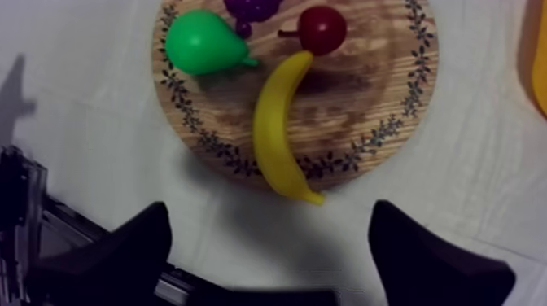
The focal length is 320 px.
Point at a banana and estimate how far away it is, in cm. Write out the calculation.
Position in the image: (277, 165)
Edges: (280, 63), (291, 197)
Span in the image = sqrt((291 - 280)**2 + (197 - 63)**2) = 134 px
Real span ~ 12.4 cm
Depth = focal length * real span / span in the image = 320 * 12.4 / 134 = 29.6 cm
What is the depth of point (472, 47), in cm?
29.7
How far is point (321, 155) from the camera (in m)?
0.310
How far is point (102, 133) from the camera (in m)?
0.334
